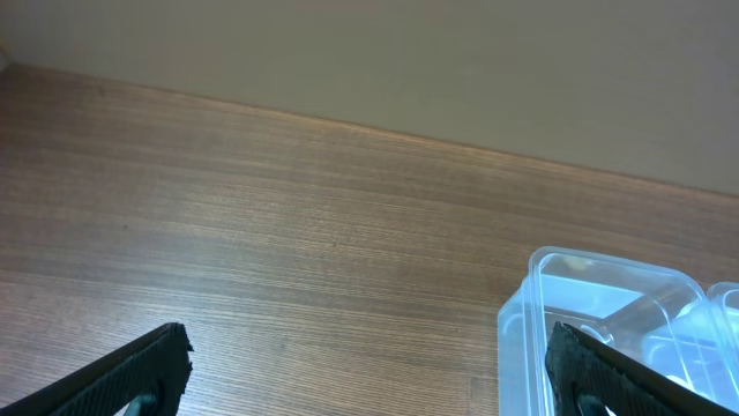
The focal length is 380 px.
(1) The gripper needs to line up with the container located at (635, 304); what side-to-side move does that take?
a) right: 23.0 cm b) left: 23.0 cm
Solution: a)
(2) how far ahead of the gripper tips is the container located at (635, 304) along its axis
a) 67.9 cm b) 18.2 cm c) 43.8 cm d) 28.3 cm
Solution: b)
